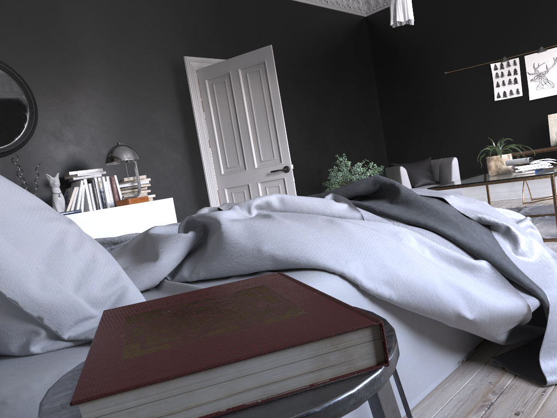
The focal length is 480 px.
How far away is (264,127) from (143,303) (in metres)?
5.02

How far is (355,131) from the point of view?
26.9 feet

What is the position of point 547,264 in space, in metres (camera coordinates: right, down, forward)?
(1.05, 0.18, 1.89)

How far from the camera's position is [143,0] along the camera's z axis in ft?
17.9

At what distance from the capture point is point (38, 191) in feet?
14.8

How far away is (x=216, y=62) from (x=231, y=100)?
0.72 m

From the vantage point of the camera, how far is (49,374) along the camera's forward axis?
0.90 metres

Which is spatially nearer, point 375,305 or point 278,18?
point 375,305

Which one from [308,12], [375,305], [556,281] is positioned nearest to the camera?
[375,305]

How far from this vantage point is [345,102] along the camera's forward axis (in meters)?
8.05

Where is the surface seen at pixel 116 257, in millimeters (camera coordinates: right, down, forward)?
(-562, 133, 1669)

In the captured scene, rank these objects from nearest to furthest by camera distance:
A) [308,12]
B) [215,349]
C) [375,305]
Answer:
[215,349] < [375,305] < [308,12]

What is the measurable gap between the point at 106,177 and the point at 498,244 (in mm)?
3763

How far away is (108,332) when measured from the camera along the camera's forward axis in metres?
0.57

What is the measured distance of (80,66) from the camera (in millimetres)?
4879

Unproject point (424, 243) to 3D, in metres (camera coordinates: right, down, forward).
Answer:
(0.51, 0.09, 1.68)

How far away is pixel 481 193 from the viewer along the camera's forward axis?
777 cm

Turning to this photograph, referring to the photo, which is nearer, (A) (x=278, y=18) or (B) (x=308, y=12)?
(A) (x=278, y=18)

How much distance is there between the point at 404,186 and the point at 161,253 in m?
1.02

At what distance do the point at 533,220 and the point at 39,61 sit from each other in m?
5.24

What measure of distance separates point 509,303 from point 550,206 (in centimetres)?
504

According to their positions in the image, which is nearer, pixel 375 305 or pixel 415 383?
pixel 375 305

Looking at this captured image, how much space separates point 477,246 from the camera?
1758mm
